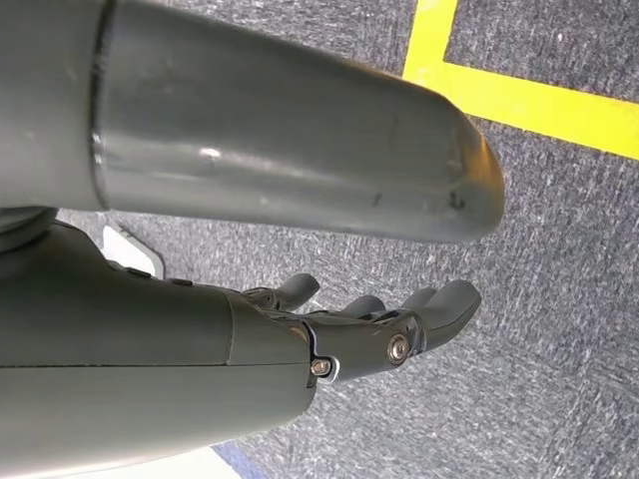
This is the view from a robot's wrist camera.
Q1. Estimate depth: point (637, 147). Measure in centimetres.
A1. 50 cm

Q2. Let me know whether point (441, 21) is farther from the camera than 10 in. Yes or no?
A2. Yes

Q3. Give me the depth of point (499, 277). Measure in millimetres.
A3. 660 mm

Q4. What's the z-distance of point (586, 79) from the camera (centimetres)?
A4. 52 cm

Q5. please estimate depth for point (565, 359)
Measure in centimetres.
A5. 62 cm

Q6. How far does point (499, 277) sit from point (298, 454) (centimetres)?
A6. 79 cm

